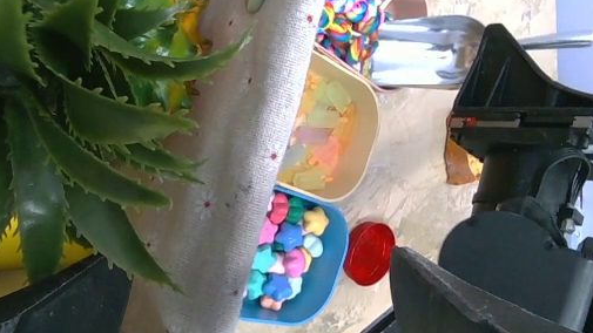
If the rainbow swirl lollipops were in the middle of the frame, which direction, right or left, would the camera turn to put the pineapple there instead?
left
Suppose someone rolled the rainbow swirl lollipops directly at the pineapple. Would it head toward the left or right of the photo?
left
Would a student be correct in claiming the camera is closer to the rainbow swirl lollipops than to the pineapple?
no
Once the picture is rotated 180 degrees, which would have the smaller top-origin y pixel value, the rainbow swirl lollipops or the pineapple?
the pineapple
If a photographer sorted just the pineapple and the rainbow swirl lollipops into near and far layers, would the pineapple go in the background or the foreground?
the foreground
